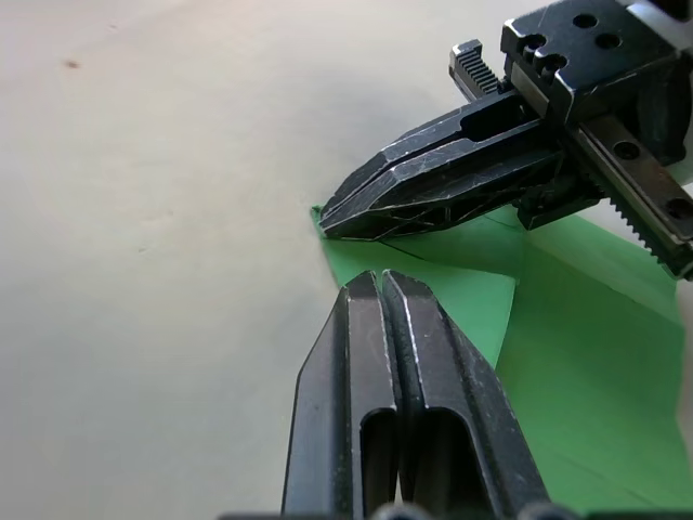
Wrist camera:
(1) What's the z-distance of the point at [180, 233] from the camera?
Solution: About 12.9 centimeters
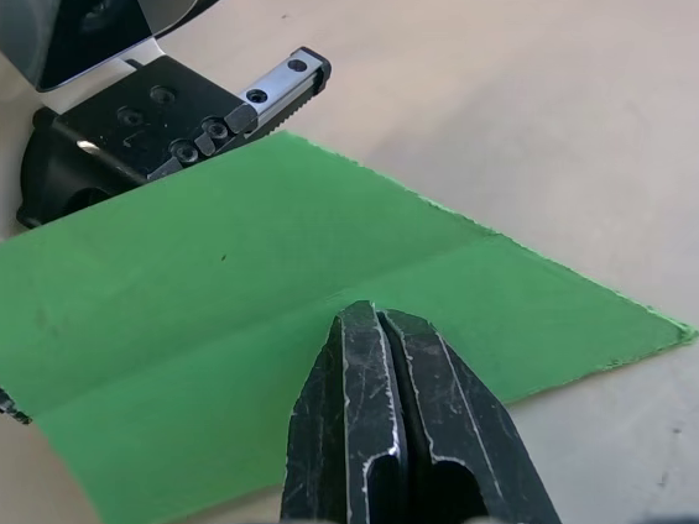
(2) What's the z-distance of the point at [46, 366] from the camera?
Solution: About 10.1 centimeters
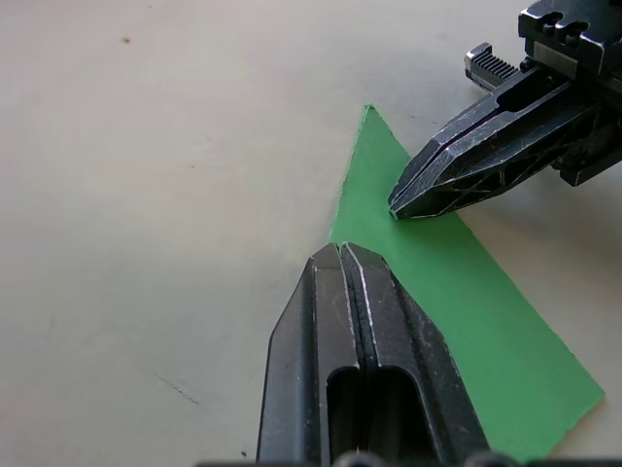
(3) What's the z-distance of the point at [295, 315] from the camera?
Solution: About 6.8 centimeters
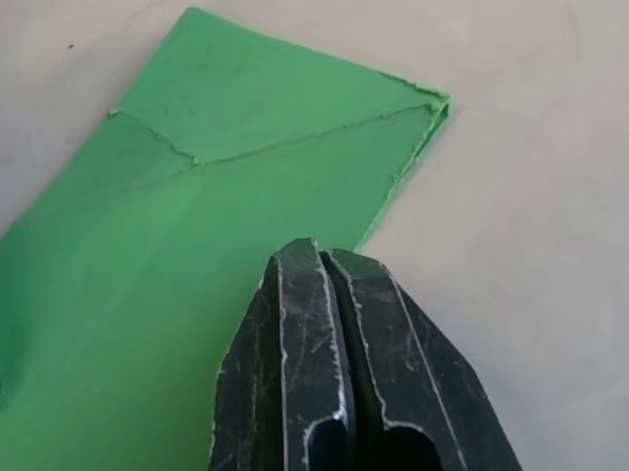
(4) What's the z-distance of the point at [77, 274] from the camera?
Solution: About 11.4 centimeters
